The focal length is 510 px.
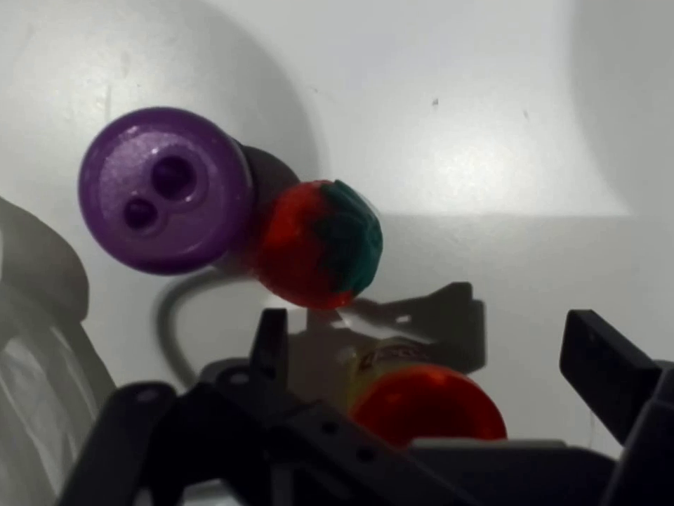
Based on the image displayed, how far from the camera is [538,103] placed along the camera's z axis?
197mm

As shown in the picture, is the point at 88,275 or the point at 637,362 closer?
the point at 637,362

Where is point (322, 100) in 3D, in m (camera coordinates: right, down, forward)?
(-0.005, -0.056, 0.191)

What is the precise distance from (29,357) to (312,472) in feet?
0.43

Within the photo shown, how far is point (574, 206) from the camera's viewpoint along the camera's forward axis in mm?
205

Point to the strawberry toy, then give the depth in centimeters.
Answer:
(317, 247), 15.4 centimeters

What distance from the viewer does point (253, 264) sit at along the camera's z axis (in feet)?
0.54

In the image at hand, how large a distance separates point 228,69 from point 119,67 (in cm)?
3.8

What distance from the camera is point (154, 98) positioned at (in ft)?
0.61

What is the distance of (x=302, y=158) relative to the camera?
194 millimetres

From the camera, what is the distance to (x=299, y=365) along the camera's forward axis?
207 millimetres

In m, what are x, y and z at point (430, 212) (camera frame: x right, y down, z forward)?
(0.036, -0.016, 0.201)

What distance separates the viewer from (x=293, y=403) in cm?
10.0

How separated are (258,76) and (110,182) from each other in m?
0.08

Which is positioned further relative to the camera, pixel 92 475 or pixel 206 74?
pixel 206 74

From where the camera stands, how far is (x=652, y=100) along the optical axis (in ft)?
0.66

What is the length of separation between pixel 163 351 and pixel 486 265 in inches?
5.19

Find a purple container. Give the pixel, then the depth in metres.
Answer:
(166, 189), 0.134 metres
